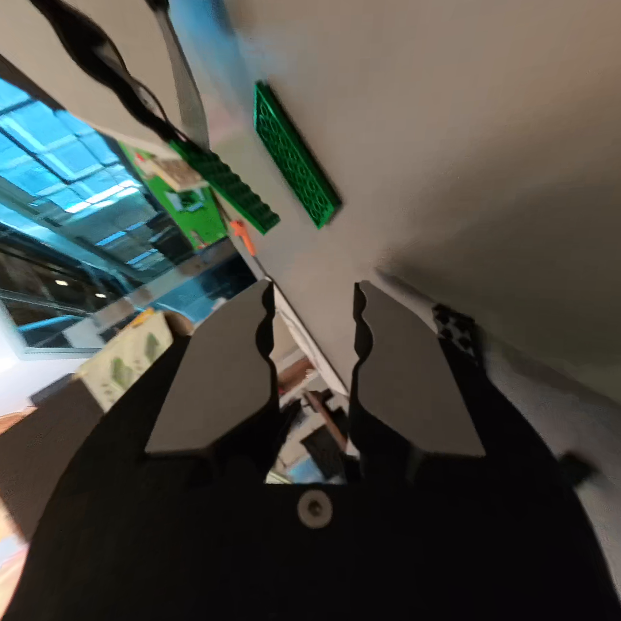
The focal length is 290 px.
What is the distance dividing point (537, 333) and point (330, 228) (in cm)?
10.7

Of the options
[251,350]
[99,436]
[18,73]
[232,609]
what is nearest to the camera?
[232,609]

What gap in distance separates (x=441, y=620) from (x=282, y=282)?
0.37 metres

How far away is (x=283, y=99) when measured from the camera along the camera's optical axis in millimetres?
124

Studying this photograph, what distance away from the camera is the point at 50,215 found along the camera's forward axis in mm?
4835

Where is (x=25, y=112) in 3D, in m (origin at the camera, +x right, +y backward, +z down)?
(-3.600, -3.685, -2.511)

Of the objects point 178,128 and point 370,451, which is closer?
point 370,451

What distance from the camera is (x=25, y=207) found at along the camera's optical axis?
442.7 centimetres

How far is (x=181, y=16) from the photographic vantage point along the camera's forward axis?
0.554 feet

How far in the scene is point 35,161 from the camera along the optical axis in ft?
13.98

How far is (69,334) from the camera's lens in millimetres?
3237

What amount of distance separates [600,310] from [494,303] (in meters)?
0.03

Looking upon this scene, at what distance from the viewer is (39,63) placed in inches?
4.79

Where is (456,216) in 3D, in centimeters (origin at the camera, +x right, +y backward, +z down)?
(4.1, -8.2, -2.6)

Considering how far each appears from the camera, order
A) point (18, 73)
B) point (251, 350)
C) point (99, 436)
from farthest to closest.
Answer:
point (18, 73)
point (251, 350)
point (99, 436)

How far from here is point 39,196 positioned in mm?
4663

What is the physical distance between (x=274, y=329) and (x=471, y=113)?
3961 millimetres

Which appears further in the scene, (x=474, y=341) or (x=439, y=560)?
(x=474, y=341)

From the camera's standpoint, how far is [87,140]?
4451mm

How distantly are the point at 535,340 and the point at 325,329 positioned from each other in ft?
0.84

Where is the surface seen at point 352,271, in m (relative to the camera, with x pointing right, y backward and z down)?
(0.024, -0.169, -0.022)

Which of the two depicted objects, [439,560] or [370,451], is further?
[370,451]

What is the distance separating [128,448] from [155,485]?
0.01m
